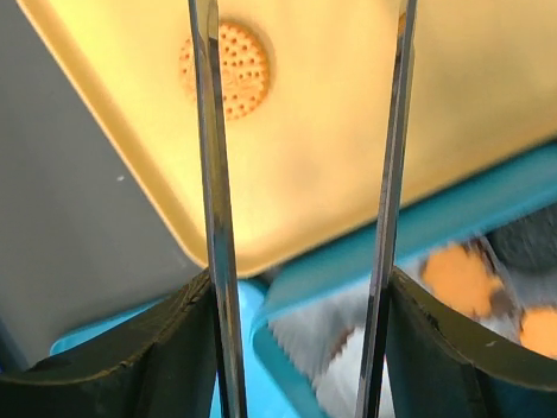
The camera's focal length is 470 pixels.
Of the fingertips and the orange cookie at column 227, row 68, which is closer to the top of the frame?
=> the orange cookie at column 227, row 68
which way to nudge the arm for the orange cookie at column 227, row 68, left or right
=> left
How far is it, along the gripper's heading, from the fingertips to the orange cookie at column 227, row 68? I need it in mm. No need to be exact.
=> 129
